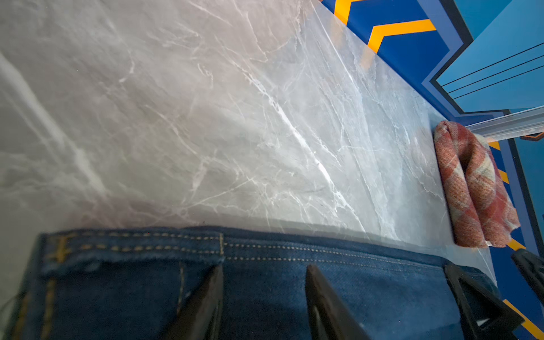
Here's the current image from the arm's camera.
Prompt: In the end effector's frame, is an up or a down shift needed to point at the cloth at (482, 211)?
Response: down

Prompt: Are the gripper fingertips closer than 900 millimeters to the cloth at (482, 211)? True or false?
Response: true

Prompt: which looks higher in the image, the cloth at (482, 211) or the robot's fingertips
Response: the cloth at (482, 211)

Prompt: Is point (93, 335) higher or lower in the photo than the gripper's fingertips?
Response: lower

